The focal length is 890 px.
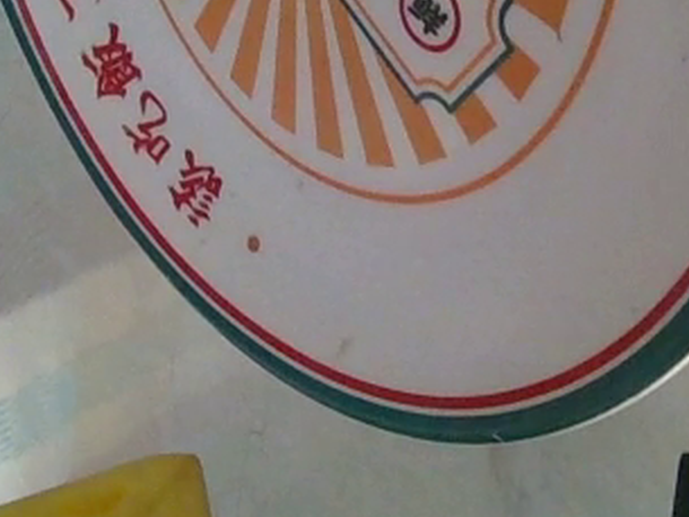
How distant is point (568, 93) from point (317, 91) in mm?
52

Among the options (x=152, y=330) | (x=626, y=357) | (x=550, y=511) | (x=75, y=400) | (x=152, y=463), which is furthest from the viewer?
(x=75, y=400)

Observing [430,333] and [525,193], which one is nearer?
[525,193]

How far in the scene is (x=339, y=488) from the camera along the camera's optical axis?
0.220 meters

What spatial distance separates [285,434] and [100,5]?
0.366 ft

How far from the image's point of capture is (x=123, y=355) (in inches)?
11.55

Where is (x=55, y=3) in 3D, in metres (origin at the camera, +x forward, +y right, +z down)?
(0.192, -0.062, -0.055)

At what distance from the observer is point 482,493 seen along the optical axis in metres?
0.175

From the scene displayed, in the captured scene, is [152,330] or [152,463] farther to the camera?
[152,330]

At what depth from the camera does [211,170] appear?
18.2 centimetres

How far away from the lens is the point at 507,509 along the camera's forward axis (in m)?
0.171

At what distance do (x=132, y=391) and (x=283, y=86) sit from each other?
0.558 feet

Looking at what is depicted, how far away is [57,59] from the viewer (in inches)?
7.74

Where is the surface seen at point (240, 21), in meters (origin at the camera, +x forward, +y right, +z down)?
(0.159, -0.019, -0.043)

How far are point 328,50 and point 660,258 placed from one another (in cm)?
6.6

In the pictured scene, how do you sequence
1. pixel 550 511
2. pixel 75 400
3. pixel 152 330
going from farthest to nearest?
1. pixel 75 400
2. pixel 152 330
3. pixel 550 511

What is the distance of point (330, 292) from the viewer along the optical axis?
0.167 meters

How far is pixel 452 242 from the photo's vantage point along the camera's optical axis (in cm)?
14.1

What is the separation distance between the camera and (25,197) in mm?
301

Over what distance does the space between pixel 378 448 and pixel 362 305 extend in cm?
4.8

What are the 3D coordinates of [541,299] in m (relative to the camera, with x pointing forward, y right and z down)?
(0.128, 0.029, 0.006)

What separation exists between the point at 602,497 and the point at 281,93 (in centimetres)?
8.9

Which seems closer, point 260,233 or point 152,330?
point 260,233
